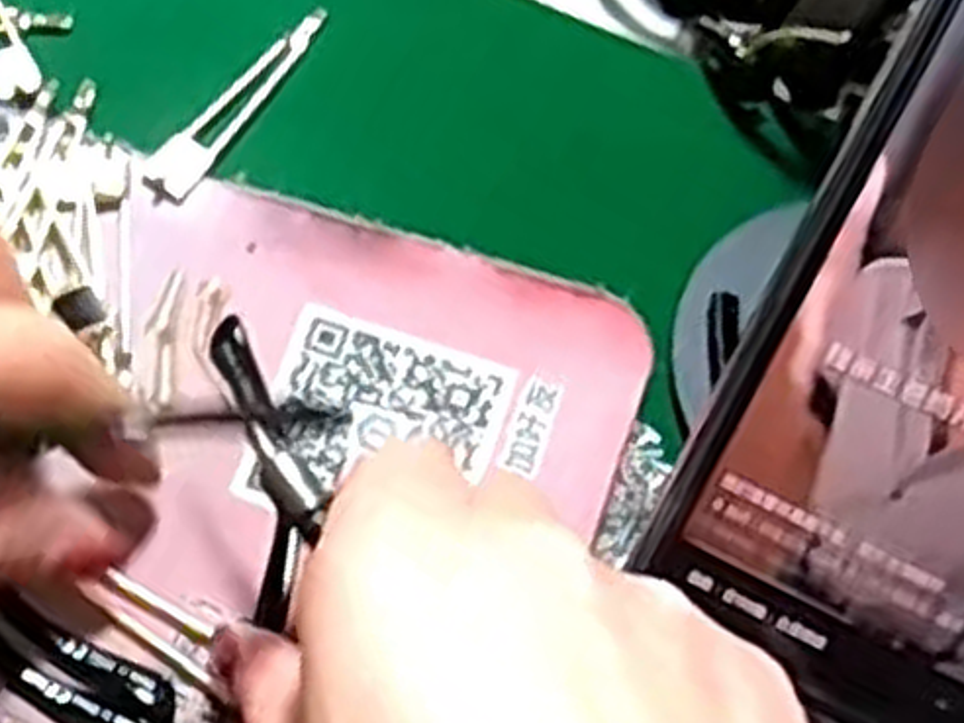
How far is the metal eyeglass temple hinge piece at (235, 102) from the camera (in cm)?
35.0
